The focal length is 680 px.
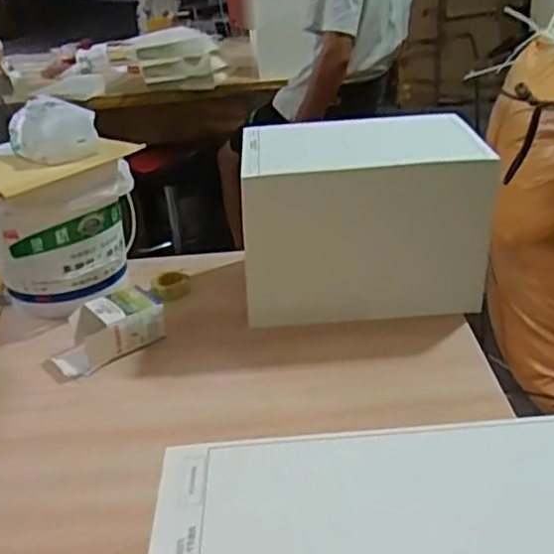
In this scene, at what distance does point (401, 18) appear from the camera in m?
2.379

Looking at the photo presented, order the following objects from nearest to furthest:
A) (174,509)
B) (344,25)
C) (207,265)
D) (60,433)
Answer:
(174,509), (60,433), (207,265), (344,25)

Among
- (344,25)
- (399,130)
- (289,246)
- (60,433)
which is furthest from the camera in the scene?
(344,25)

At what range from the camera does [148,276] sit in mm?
1257

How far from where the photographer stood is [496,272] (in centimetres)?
194.2

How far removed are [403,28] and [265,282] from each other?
1704mm

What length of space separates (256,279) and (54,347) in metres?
0.345

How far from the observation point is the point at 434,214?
94.0 cm

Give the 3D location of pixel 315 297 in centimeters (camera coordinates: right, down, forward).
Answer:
(5.7, 3.0, 101.9)

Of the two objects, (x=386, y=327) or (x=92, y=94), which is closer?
(x=386, y=327)

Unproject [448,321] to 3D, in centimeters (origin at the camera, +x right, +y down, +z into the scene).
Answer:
(25.6, 6.6, 101.9)

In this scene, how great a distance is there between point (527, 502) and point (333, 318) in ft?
1.937

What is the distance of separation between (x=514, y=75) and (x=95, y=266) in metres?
1.396

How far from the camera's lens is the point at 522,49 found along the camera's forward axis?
199.1cm

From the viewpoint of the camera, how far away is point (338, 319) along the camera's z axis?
40.51 inches

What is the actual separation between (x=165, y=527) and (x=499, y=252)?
162.9 cm

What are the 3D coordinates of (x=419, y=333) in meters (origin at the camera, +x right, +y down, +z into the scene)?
(0.212, 0.083, 1.013)

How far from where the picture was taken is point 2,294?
1.217 metres

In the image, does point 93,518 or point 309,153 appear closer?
point 93,518

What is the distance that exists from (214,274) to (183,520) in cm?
82.5

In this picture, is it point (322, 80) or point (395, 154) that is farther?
point (322, 80)

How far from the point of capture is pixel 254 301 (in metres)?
1.051

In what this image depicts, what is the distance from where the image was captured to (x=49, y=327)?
114.8 cm
